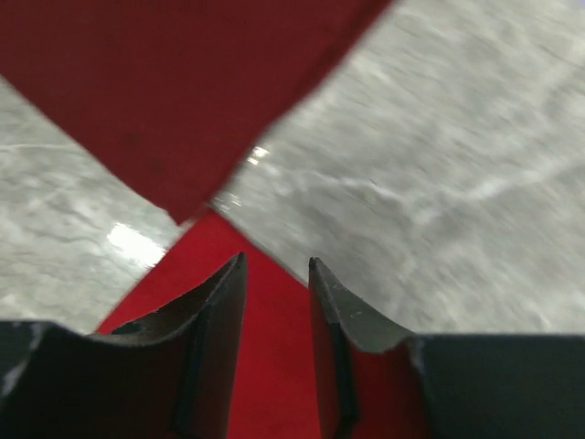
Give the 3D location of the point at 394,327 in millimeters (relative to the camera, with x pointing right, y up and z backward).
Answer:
(23, -23, -78)

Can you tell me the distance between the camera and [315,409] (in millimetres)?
240

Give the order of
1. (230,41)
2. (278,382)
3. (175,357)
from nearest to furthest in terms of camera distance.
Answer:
(175,357), (230,41), (278,382)

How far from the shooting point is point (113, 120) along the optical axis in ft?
0.579

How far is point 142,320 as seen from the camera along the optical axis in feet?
0.266

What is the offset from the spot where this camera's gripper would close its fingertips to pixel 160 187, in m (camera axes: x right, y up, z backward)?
(-0.063, 0.036, -0.039)

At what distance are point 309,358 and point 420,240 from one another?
10.5 cm

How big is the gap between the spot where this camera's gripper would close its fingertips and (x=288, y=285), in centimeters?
8.3

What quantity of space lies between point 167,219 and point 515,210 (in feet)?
0.726

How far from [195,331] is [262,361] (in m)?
0.171

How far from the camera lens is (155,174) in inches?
7.24

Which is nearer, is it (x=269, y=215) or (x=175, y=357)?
(x=175, y=357)

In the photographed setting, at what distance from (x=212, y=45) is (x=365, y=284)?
0.166 meters

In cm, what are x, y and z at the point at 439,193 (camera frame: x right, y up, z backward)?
(9.3, 1.8, -22.5)

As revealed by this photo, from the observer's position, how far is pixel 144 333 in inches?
2.73

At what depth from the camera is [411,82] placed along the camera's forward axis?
0.214 metres

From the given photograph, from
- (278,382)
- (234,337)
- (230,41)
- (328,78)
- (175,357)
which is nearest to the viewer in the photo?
(175,357)

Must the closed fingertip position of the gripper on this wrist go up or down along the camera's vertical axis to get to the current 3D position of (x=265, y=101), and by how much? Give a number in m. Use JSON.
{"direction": "up", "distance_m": 0.079}

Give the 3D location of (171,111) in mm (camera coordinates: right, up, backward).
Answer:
(-60, 55, -177)

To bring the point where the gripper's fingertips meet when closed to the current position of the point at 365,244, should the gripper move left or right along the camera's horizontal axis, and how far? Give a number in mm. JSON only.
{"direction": "right", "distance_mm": 53}

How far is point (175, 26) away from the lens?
0.586 ft

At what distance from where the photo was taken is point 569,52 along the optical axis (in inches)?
8.43

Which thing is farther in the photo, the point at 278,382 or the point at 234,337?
the point at 278,382

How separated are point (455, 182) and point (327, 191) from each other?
3.19 inches

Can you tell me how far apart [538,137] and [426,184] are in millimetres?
76

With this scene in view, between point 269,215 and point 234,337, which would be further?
point 269,215

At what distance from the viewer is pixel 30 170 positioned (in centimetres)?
21.4
